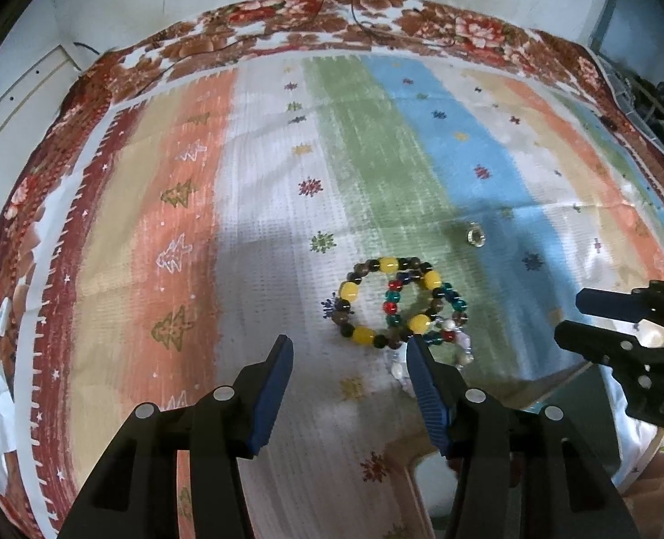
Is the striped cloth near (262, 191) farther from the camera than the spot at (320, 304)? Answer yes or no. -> Yes.
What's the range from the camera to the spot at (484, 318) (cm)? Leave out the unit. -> 19.8
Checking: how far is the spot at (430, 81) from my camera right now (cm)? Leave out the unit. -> 38.2
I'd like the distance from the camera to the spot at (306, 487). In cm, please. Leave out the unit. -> 13.9
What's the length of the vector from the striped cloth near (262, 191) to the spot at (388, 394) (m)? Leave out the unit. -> 0.205
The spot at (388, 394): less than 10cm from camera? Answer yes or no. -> No.
